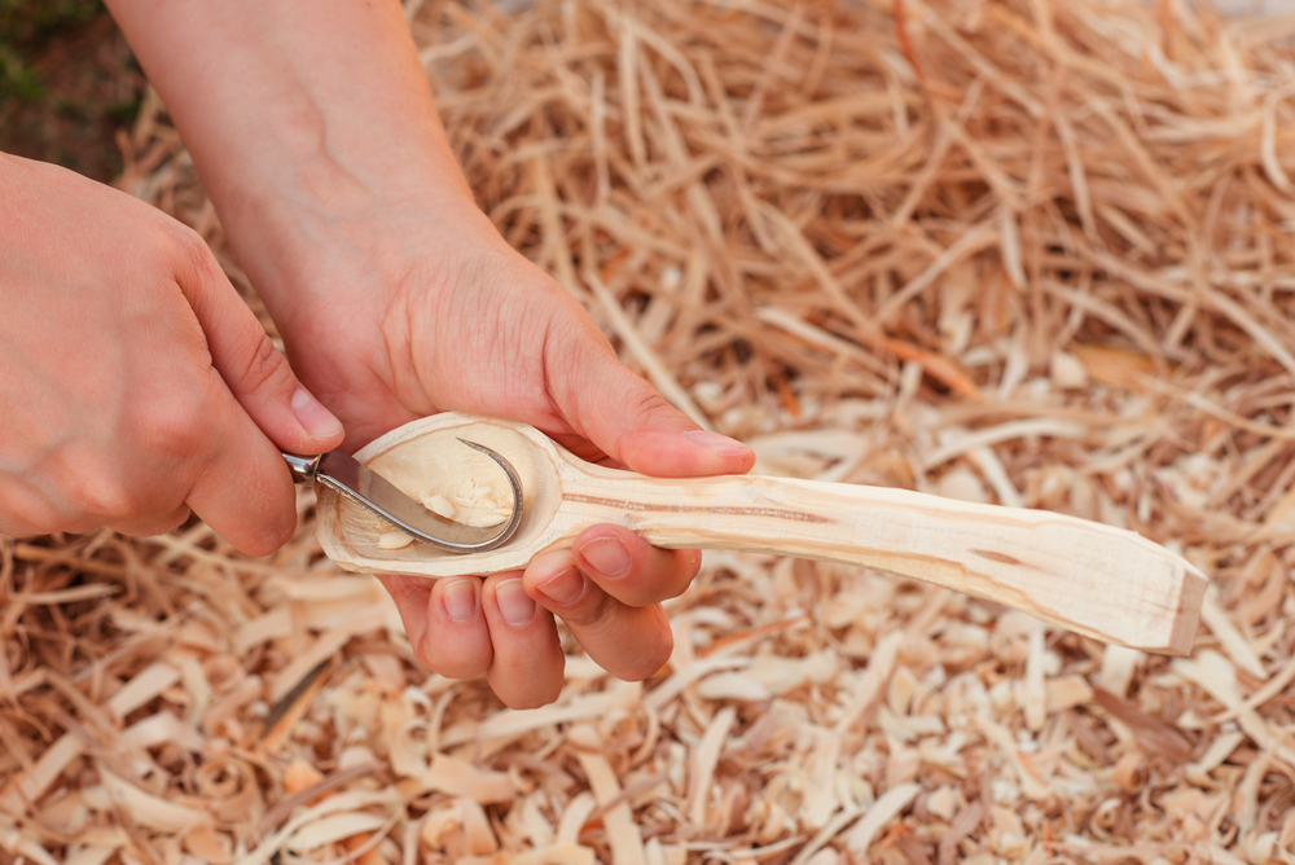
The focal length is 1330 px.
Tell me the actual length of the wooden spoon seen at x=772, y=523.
Approximately 8.9 inches.
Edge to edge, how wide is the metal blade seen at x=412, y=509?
Approximately 1.2 inches.
